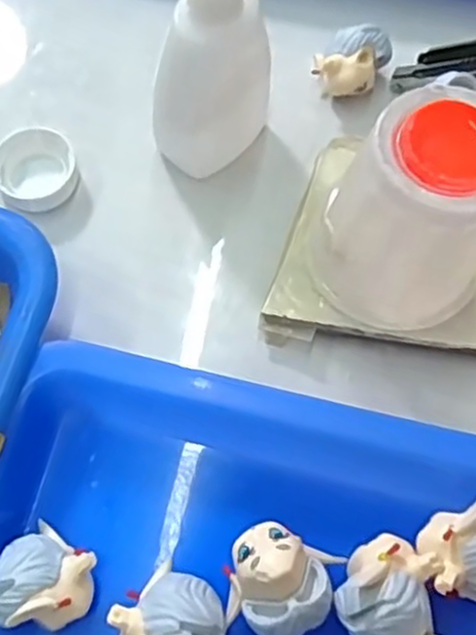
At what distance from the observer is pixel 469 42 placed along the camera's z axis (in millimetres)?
278

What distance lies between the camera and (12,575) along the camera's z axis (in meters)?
0.179

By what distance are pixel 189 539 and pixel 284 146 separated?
14.7 cm

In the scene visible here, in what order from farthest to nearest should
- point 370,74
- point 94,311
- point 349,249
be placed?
point 370,74 > point 94,311 > point 349,249

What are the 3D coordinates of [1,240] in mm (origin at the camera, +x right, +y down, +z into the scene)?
(-76, -25, 215)

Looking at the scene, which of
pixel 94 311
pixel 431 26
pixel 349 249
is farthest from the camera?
pixel 431 26

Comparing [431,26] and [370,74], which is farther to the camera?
[431,26]

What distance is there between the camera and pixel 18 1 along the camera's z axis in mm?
285

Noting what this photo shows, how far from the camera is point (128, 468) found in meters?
0.214

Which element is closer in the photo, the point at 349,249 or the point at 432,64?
the point at 349,249

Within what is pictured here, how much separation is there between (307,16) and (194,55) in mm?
105

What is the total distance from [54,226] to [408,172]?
129 mm

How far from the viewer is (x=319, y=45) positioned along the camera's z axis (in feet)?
0.936

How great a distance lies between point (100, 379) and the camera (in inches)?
7.91

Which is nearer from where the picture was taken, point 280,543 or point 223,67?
point 280,543

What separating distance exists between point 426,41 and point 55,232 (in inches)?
6.69

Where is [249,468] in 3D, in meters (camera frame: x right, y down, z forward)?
(0.003, 0.046, 0.214)

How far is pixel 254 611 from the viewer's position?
7.35 inches

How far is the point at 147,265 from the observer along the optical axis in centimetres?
24.2

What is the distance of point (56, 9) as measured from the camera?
28.2 cm

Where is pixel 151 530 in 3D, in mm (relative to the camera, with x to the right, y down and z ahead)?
(-26, 63, 207)

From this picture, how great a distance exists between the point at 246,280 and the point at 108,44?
0.119 meters

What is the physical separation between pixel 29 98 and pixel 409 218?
16.1cm
